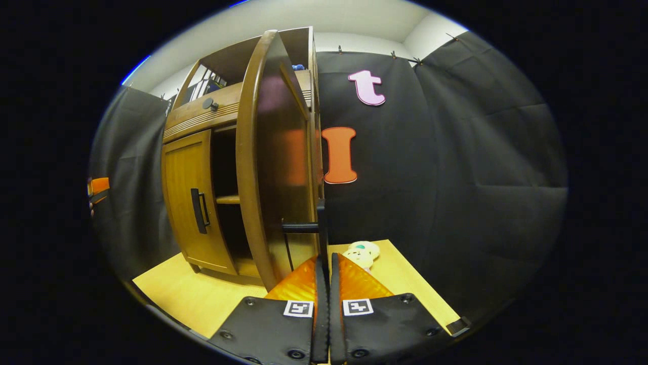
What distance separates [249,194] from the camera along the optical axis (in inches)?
4.02

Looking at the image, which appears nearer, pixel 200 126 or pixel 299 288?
pixel 299 288

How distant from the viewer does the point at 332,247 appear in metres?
0.81

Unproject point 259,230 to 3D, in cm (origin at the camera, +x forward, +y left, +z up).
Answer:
(10.4, 4.6, -3.6)

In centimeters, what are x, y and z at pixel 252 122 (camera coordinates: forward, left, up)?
(9.7, 5.0, 5.0)

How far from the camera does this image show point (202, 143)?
342mm

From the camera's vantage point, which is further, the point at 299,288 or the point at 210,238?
the point at 210,238

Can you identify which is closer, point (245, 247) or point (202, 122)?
point (202, 122)

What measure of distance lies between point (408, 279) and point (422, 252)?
1.570ft

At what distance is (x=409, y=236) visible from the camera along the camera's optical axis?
80.1cm

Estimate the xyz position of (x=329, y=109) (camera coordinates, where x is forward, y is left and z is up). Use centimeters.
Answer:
(74.4, -2.5, 44.4)

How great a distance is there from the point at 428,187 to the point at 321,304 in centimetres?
90.8

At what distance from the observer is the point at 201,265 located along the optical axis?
1.320ft

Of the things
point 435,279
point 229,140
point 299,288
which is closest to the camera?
point 299,288

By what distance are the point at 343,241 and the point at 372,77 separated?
1087 millimetres

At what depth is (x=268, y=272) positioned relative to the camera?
0.11m

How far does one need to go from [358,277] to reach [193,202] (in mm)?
445

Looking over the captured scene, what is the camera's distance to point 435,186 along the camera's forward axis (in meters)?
0.76

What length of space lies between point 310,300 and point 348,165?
0.76 metres

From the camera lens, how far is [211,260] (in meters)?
0.40

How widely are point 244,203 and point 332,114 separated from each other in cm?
77.9

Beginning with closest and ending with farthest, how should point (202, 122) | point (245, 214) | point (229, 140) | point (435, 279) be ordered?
1. point (245, 214)
2. point (202, 122)
3. point (229, 140)
4. point (435, 279)

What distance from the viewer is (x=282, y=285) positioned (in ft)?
0.27
